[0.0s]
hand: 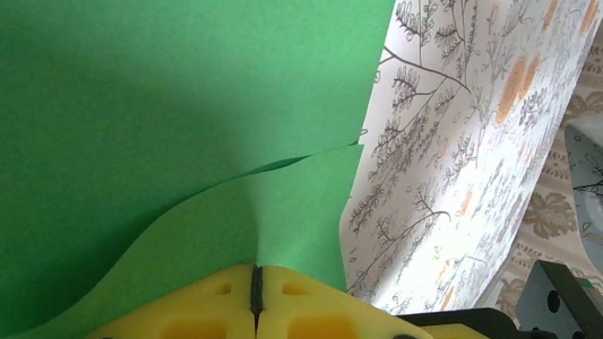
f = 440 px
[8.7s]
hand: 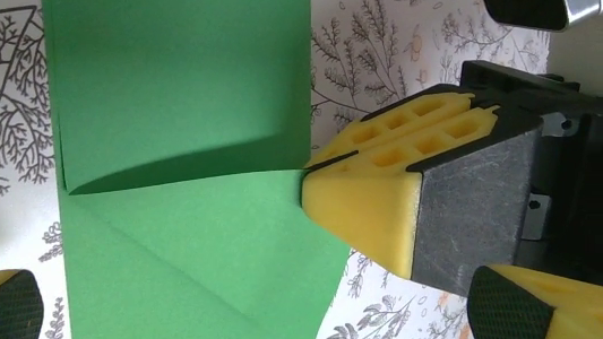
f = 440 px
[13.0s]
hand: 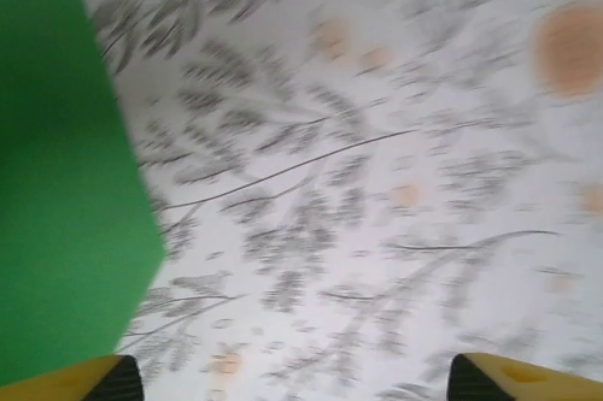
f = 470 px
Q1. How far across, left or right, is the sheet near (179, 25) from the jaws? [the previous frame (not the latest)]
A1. Left 2.2 cm.

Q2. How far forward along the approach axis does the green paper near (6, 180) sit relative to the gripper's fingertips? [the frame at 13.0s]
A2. Around 7.6 cm.

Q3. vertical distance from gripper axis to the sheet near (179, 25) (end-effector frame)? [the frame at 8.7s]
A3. Up 4.1 cm.

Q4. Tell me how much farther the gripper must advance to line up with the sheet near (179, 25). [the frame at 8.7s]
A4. Around 6.4 cm.

